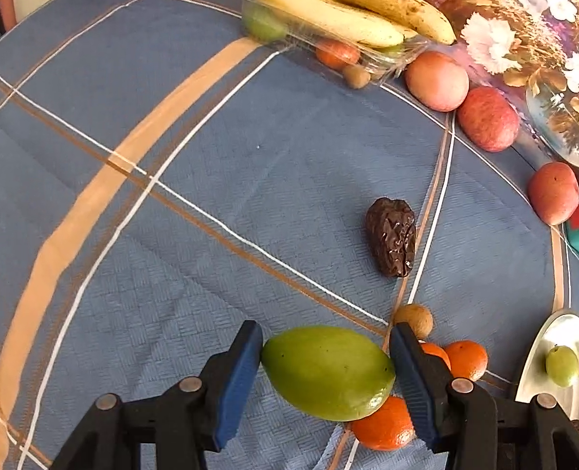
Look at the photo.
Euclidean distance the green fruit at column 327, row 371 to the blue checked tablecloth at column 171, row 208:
14 cm.
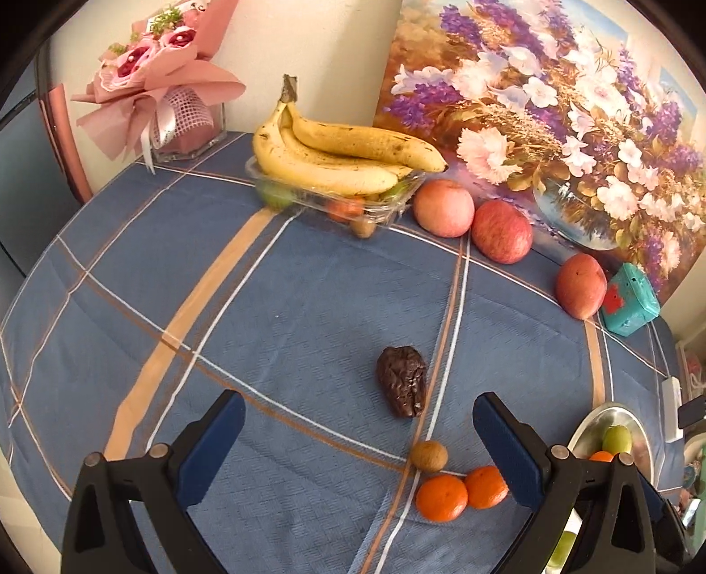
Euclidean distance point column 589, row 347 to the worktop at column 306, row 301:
34 cm.
